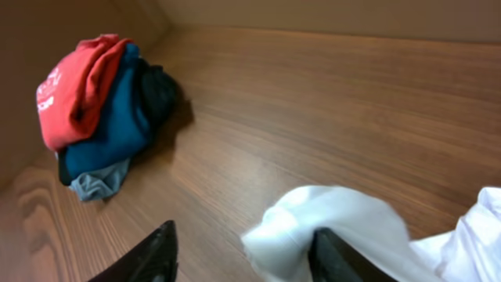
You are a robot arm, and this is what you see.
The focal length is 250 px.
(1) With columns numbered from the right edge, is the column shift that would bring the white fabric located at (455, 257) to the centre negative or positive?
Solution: positive
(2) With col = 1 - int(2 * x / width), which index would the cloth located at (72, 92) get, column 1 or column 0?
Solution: column 1
